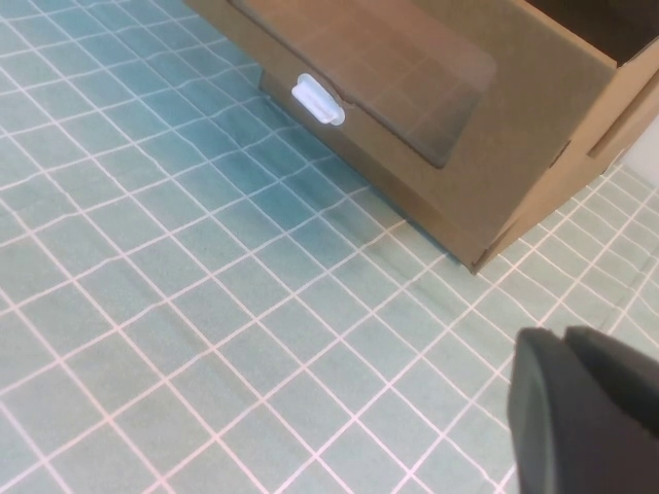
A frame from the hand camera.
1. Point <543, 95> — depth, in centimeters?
27.5
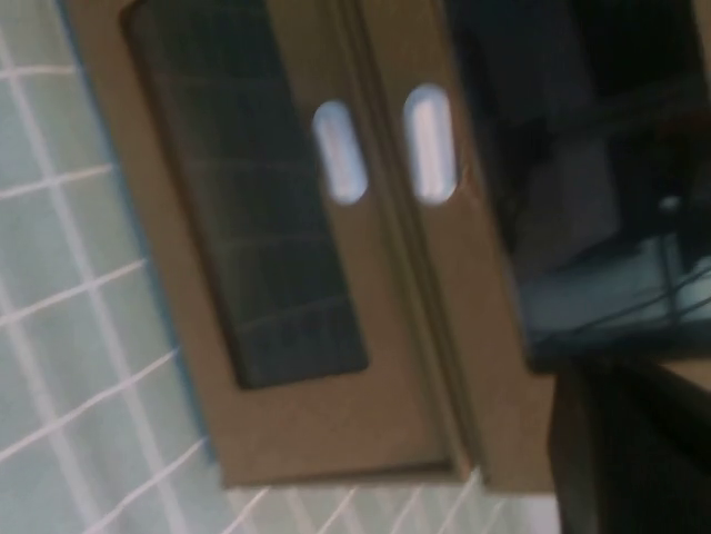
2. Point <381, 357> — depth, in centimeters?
27.9
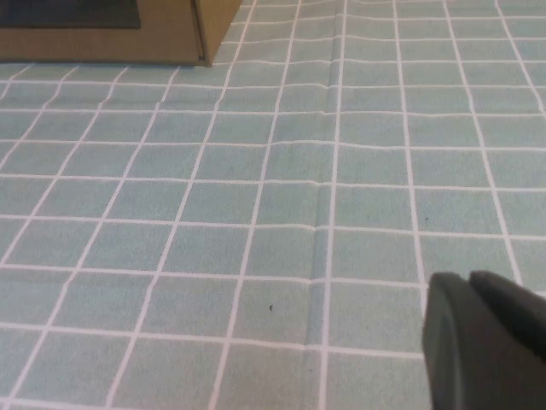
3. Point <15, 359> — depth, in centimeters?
25.5
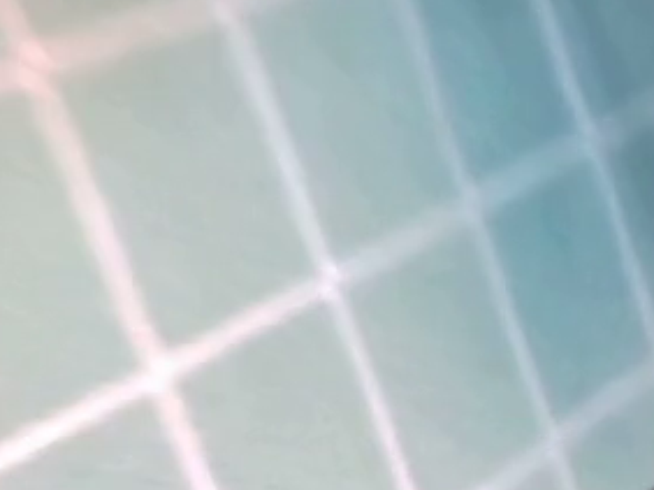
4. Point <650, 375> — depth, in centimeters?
31.4
